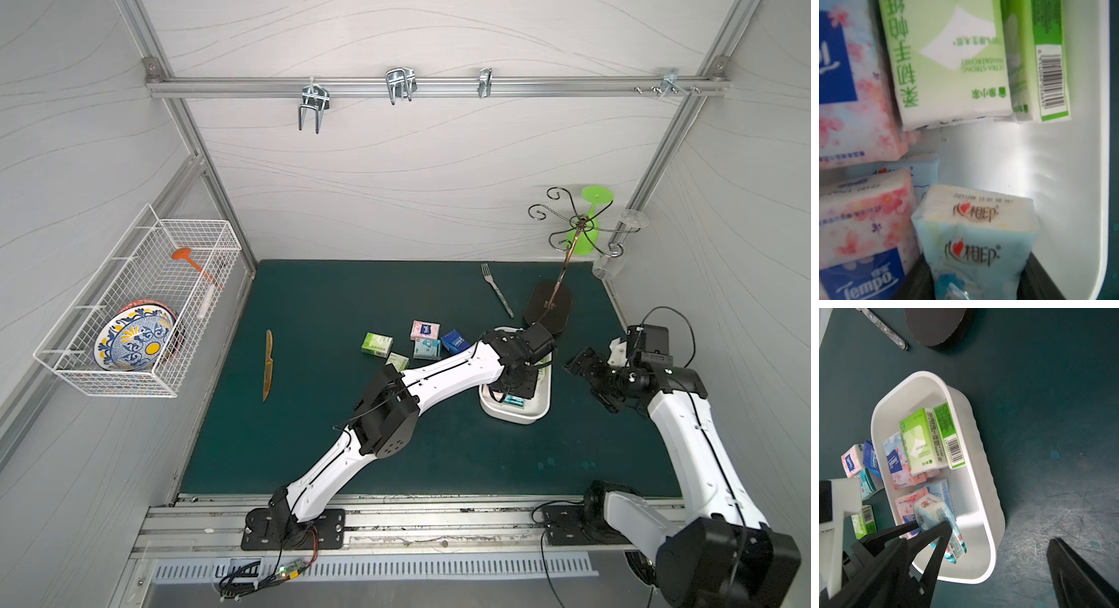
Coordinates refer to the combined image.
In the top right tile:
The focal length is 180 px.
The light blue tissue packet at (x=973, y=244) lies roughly 0.04 meters from the fingertips.
